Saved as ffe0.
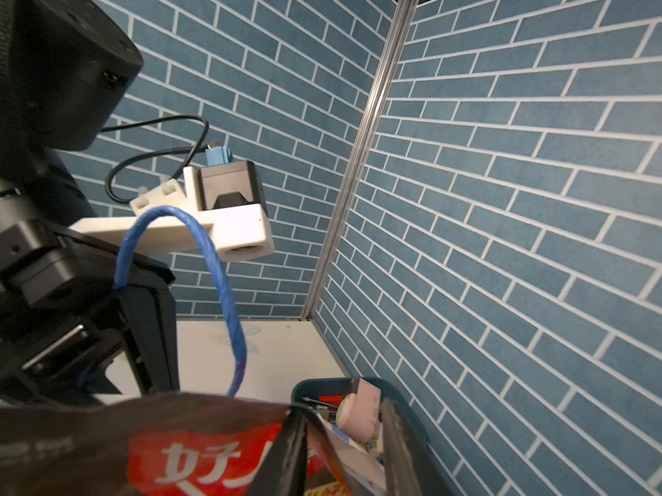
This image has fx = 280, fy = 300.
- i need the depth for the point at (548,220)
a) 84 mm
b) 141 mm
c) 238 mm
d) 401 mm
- d
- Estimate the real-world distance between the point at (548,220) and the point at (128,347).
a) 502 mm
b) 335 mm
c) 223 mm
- a
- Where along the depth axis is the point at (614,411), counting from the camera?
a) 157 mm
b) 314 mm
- b
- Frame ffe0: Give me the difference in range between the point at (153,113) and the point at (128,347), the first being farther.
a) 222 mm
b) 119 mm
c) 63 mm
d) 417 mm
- d
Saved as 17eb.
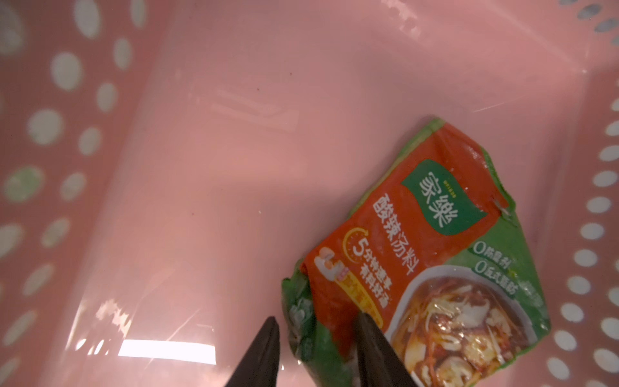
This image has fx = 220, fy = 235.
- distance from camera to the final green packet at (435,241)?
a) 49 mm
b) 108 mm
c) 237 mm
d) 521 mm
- b
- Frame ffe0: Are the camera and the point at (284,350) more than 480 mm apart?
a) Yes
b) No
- a
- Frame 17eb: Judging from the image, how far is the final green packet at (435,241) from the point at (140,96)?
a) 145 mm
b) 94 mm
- a
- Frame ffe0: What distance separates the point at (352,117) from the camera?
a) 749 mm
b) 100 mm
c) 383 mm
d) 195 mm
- a
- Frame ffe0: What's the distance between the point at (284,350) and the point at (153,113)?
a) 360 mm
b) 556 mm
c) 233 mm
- b
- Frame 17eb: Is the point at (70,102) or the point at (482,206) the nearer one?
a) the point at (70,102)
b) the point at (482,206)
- a
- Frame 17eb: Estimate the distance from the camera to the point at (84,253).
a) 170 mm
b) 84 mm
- b
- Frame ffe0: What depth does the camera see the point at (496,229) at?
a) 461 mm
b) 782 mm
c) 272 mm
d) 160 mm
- a
